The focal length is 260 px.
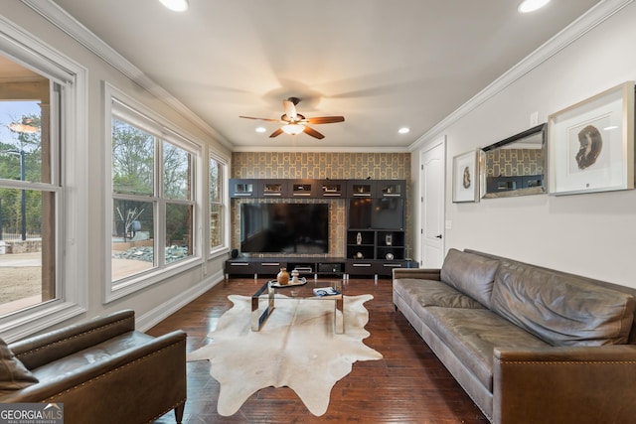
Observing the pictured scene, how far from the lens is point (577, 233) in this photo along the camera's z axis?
75.8 inches

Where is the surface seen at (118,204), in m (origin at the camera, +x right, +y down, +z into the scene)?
(-2.08, -0.08, 2.70)

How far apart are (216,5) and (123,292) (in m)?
2.61

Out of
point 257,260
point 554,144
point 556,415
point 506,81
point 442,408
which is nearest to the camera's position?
point 556,415

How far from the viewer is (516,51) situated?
2.23 m

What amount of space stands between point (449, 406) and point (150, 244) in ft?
11.2

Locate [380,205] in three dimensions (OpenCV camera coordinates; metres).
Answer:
(1.25, -0.14, 5.18)

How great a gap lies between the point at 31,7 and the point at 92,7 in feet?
1.13

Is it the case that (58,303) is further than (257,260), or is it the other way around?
(257,260)

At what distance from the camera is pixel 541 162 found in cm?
223

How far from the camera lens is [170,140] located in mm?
3453

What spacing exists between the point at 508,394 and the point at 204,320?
2.95m

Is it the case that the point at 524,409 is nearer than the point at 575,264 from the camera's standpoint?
Yes

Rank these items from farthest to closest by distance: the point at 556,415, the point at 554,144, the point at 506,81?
the point at 506,81 → the point at 554,144 → the point at 556,415

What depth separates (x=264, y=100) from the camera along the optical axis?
3221 mm

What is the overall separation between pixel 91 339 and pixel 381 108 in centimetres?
363

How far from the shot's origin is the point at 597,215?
1788mm

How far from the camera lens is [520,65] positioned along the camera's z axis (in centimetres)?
239

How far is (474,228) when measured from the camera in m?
3.23

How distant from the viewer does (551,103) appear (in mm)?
2176

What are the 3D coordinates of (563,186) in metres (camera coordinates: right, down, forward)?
(1.92, -0.20, 2.01)

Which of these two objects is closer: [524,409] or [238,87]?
[524,409]

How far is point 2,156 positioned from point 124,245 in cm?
129
